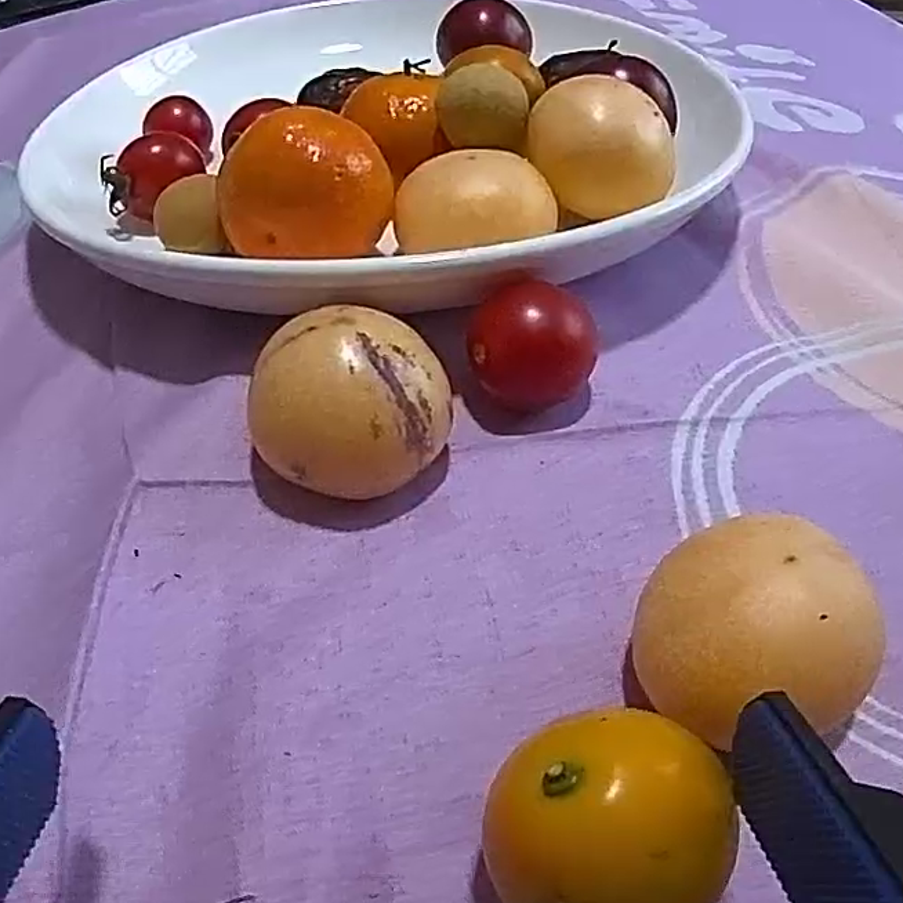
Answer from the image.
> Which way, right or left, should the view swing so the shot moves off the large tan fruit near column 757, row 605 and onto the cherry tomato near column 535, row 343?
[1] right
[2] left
2
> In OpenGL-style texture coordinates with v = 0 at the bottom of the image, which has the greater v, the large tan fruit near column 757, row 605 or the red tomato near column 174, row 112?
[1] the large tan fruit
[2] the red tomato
2
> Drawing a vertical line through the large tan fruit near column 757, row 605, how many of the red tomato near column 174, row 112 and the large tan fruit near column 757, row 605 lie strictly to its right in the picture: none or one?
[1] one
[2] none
2
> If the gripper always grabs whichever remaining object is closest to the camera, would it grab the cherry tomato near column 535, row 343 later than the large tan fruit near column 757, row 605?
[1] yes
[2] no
1
